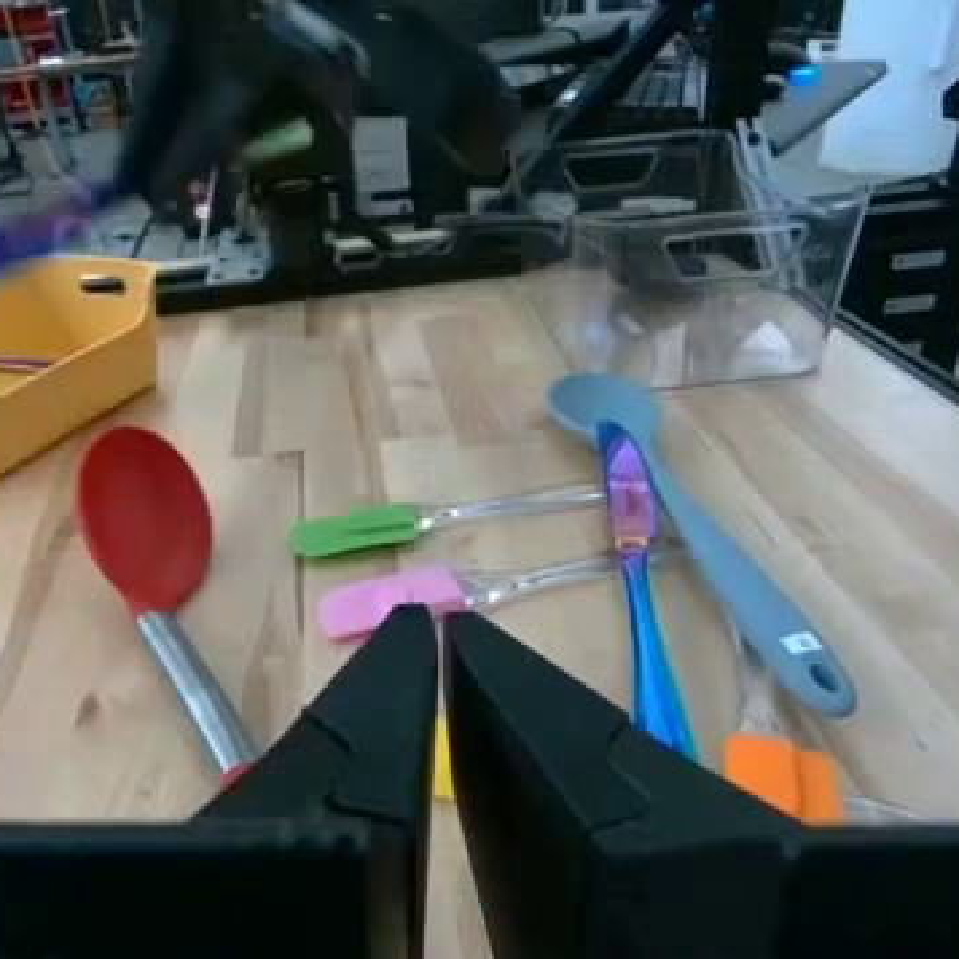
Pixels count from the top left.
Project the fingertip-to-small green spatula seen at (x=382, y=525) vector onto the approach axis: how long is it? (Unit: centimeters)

23.1 centimetres

